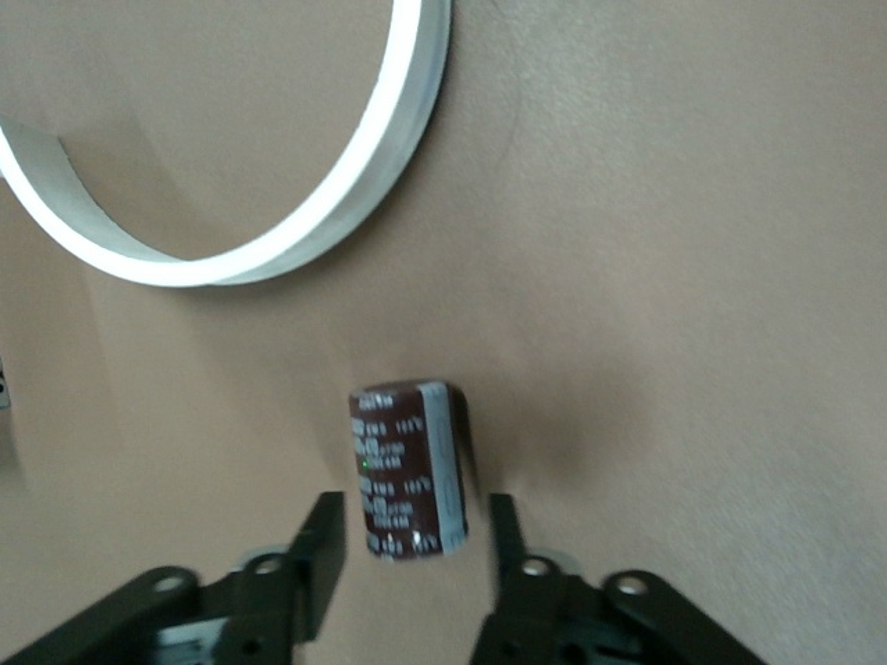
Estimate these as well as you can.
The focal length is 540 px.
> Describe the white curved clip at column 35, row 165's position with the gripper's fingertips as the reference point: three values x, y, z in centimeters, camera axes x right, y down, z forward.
-13.1, -12.1, 1.8
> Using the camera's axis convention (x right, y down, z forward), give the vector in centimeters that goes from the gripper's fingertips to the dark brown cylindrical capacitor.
-0.1, -4.0, -2.1
